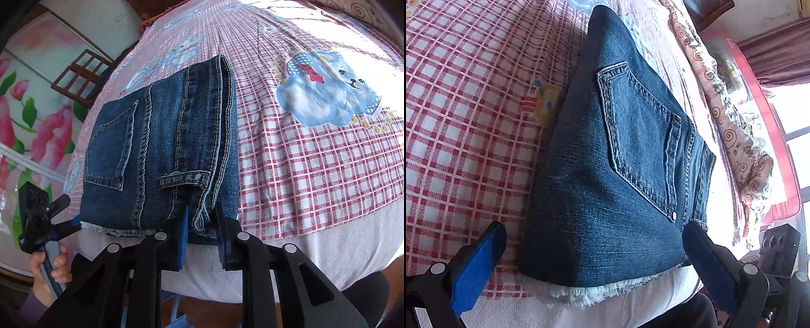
**Question:** Give the depth of the red-and-white checked sheet at (x=420, y=123) relative to the camera.
(A) 3.1 in
(B) 2.2 in
(C) 1.5 in
(D) 4.4 in
**Answer:** (A)

**Question:** Looking at this photo, what's the depth of the surface at (x=641, y=298)?
(A) 19.6 in
(B) 32.0 in
(C) 12.0 in
(D) 7.3 in
**Answer:** (D)

**Question:** Estimate the distance from the camera to the floral blanket at (x=726, y=112).
(A) 58.4 in
(B) 29.6 in
(C) 41.6 in
(D) 21.1 in
**Answer:** (B)

**Question:** At what distance from the camera does the surface at (x=429, y=36) appear?
(A) 3.3 in
(B) 15.5 in
(C) 5.5 in
(D) 9.2 in
**Answer:** (A)

**Question:** Report the depth value at the surface at (x=527, y=208).
(A) 4.7 in
(B) 8.9 in
**Answer:** (A)

**Question:** Give the depth of the surface at (x=654, y=20) relative to the camera.
(A) 25.9 in
(B) 14.7 in
**Answer:** (A)

**Question:** How far into the scene is the surface at (x=446, y=14), counting from the camera?
(A) 0.6 in
(B) 3.7 in
(C) 2.0 in
(D) 1.1 in
**Answer:** (B)

